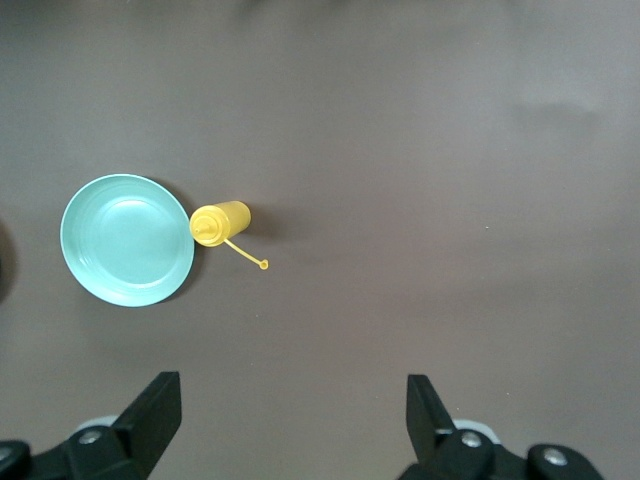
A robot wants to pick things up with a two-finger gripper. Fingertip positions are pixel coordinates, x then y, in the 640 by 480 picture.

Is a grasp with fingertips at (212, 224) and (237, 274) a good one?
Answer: No

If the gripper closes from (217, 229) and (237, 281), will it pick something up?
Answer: No

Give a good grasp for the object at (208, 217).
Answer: [[202, 198], [226, 249]]

